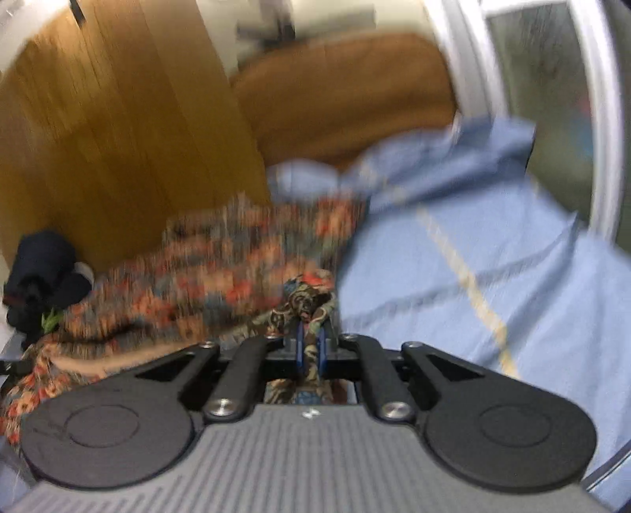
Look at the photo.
Input: Say the depth of the surface at (507,74). Report lengths in centimetres. Format: JSON
Output: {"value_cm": 34.4}
Input: When you look at this picture and think about how far things are from the camera, which would you say is nearer, the surface at (387,307) or the surface at (495,54)? Format: JSON
Output: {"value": "surface at (387,307)"}
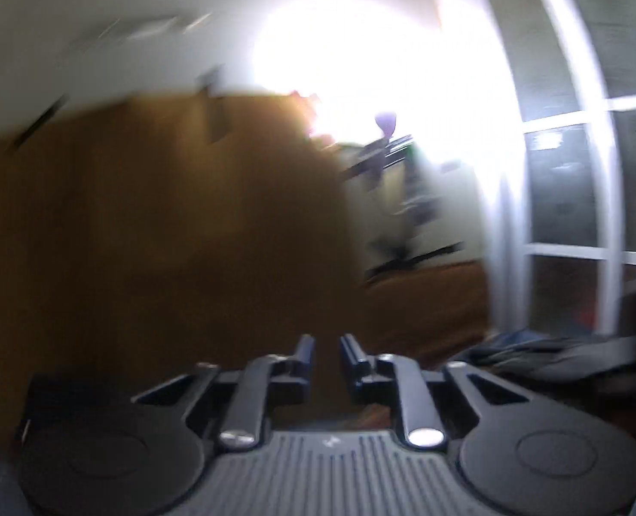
Input: Say the depth of the surface at (310,20). Report lengths in centimetres. Format: JSON
Output: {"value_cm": 46.0}
Input: When you look at this picture and think about how far things are from the camera, which would you say is nearer, the surface at (321,131) or the surface at (501,149)? Format: JSON
Output: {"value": "surface at (321,131)"}
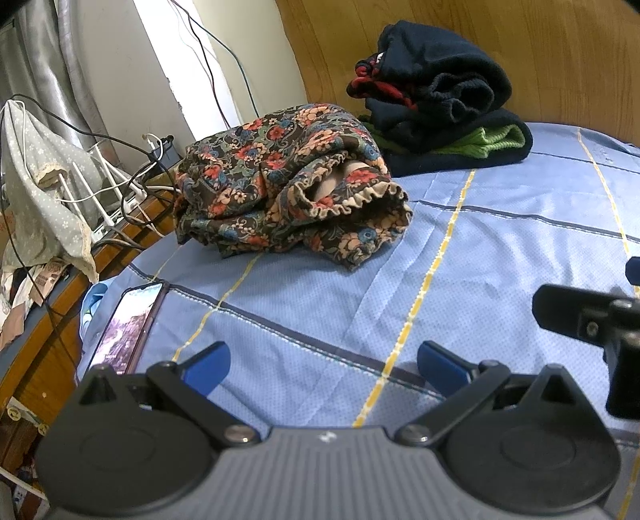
Input: Say the depth of the surface at (521,294). Report lengths in centimetres. Format: JSON
Output: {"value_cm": 14.9}
Input: When you look at this picture and think about how far things are from the camera, which would you say is nearer, the surface at (178,60) or the surface at (104,329)? Format: JSON
Output: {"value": "surface at (104,329)"}
